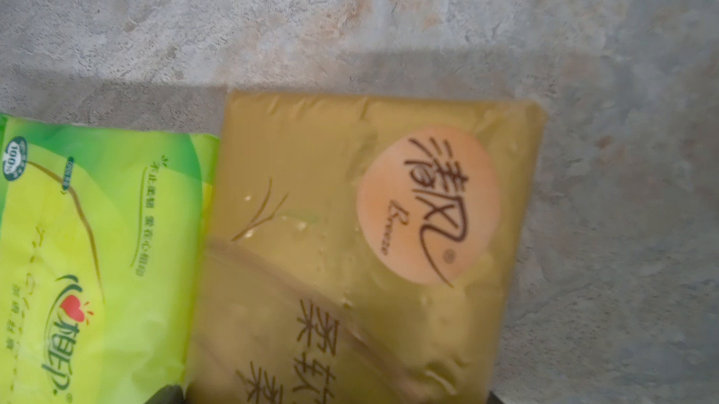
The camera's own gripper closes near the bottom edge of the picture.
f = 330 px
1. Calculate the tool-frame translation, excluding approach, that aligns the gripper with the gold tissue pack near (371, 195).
0.010 metres to the right and 0.057 metres up
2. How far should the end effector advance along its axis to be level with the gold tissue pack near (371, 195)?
0.007 metres
